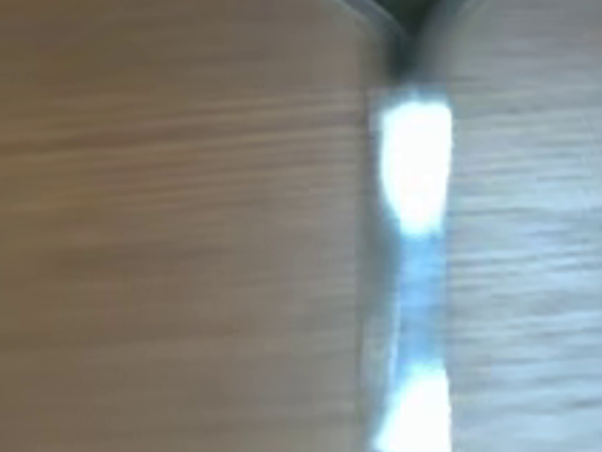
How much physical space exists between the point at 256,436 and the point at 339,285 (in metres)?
0.049

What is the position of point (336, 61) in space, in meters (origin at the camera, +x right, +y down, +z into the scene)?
(0.006, -0.029, 0.165)

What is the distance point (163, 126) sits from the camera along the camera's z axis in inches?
6.73

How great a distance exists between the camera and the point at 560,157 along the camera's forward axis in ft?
0.586

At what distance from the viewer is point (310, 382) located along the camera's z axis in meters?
0.209

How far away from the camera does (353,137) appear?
6.86 inches

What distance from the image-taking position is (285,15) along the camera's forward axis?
160 millimetres

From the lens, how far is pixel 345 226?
18.5 centimetres

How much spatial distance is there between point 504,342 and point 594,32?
71 millimetres

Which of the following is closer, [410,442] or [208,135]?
[208,135]

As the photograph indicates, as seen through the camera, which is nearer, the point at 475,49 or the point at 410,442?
the point at 475,49

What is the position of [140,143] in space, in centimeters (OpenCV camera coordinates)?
(-3.1, -1.6, 17.3)

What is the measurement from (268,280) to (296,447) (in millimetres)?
51

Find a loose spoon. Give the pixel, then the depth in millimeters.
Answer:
(404, 149), 176 millimeters

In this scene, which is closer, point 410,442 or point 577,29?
point 577,29

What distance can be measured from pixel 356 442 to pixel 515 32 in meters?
0.105

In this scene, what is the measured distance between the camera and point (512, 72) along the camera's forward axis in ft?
0.552

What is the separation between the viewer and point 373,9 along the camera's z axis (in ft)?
0.526
